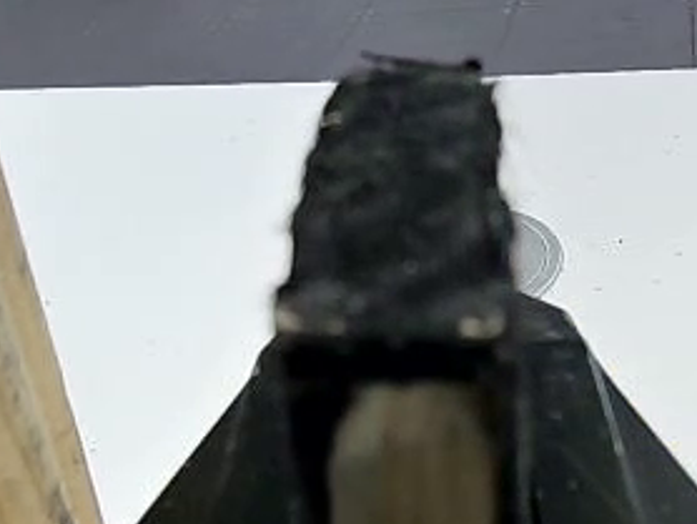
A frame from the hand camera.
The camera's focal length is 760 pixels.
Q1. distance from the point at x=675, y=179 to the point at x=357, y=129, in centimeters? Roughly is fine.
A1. ~24 centimeters.

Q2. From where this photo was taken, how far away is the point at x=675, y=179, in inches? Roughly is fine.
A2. ~11 inches.

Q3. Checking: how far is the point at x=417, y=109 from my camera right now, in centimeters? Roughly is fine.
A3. ~7 centimeters.

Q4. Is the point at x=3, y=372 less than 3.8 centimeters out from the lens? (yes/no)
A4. No.

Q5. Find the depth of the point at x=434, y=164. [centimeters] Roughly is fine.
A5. ~7 centimeters.

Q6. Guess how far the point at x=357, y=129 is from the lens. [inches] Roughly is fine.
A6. ~3 inches.

